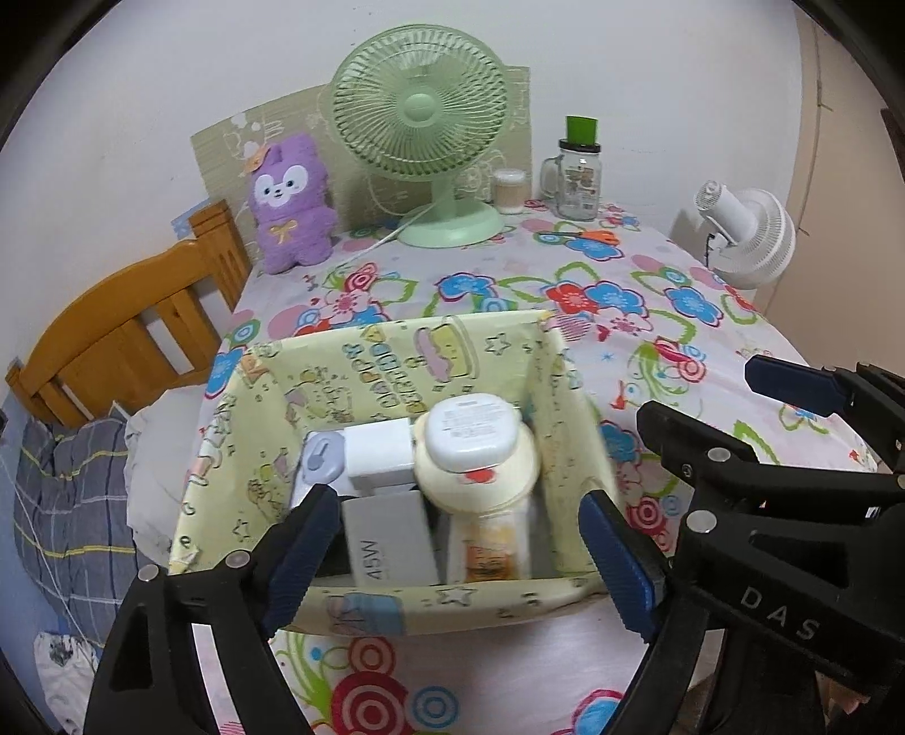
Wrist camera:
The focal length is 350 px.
[request] If you faced the camera, which of your ears, left or right, would be farther from the yellow cartoon-print paper box near column 287, row 389?
A: right
B: left
[reply] B
[request] Laying a cloth over one half of the frame, right or left, which half leaves the part of the yellow cartoon-print paper box near column 287, row 389 covered?
A: right
B: left
[reply] B
[request] If we want the white lid near column 469, row 432 and the purple plush near column 287, row 205 less likely to touch, which way should the purple plush near column 287, row 205 be nudged sideways in the picture, right or left?
A: left
B: right
[reply] A
[request] Which way, left or right, is the wrong direction to pan the camera to centre the purple plush near column 287, row 205?
A: right
B: left
[reply] A
[request] Which of the purple plush near column 287, row 205 or the white lid near column 469, row 432 would a compact lightbox less easily hold for photographing?
A: the purple plush
B: the white lid
[reply] A
[request] Suppose a person claims the white lid near column 469, row 432 is farther from the lens than the purple plush near column 287, row 205. Is that person wrong or right?
A: wrong
B: right
[reply] A
